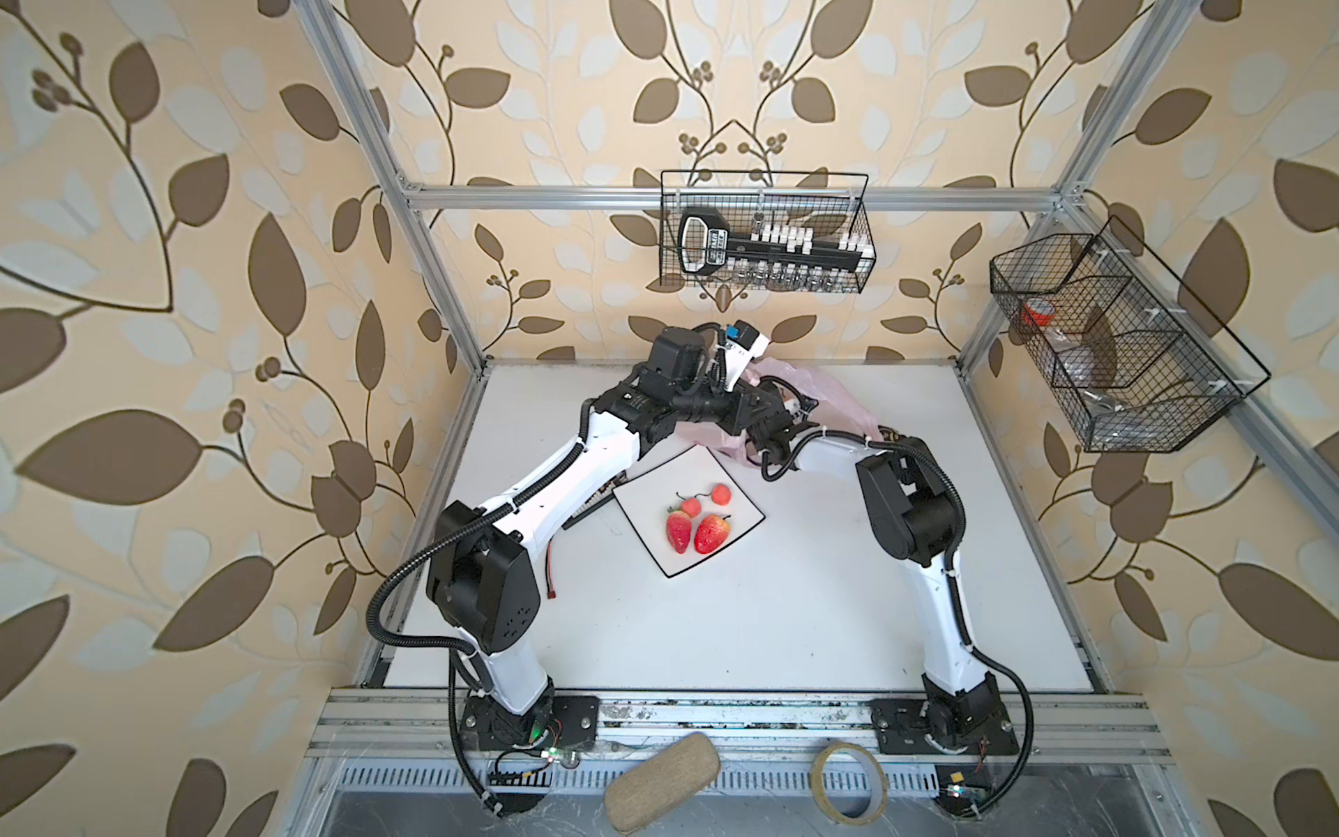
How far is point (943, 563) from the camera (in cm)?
61.4
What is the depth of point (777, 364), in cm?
93.4
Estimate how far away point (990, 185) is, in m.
0.932
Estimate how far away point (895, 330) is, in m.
1.193
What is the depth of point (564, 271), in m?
1.077
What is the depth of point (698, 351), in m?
0.629
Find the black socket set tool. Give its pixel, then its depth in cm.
(706, 243), 85.9 cm
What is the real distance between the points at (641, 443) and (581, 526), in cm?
44.5
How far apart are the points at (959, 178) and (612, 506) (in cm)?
87.9
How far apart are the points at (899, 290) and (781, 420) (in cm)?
47.8
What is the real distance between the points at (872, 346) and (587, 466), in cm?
90.8
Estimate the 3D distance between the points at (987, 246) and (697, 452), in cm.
70.8
